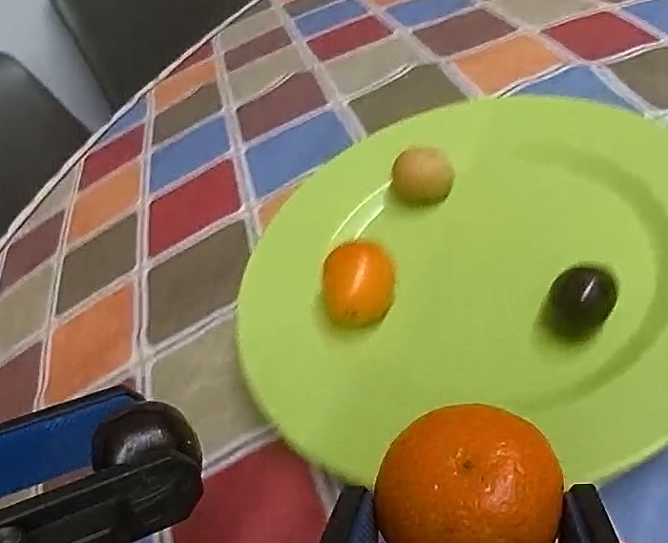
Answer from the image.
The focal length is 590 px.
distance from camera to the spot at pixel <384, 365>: 22.8 centimeters.
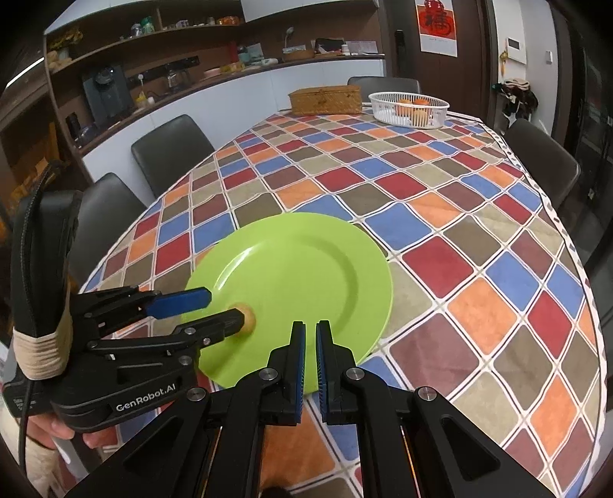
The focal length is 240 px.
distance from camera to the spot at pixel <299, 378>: 8.7 centimeters.
